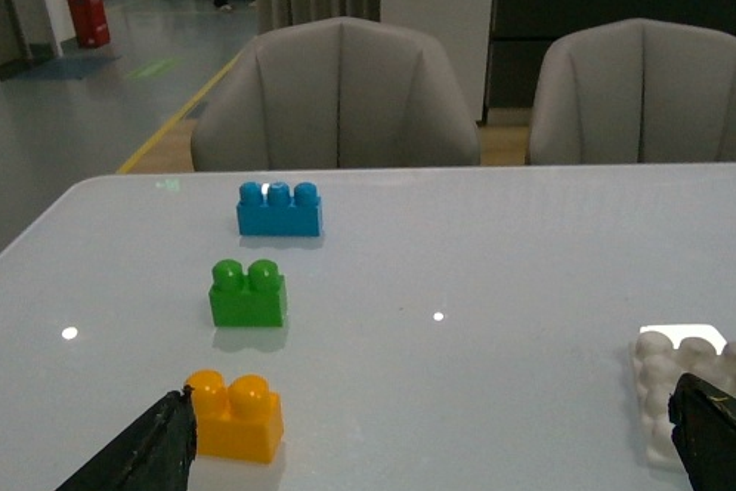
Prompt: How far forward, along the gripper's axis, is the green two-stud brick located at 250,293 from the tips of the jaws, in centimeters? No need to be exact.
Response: 36

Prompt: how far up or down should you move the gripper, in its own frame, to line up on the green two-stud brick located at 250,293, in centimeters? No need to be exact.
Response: 22 down

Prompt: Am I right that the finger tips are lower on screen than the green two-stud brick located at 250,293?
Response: yes

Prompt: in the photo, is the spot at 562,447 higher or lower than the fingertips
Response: lower

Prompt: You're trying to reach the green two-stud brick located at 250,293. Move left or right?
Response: left

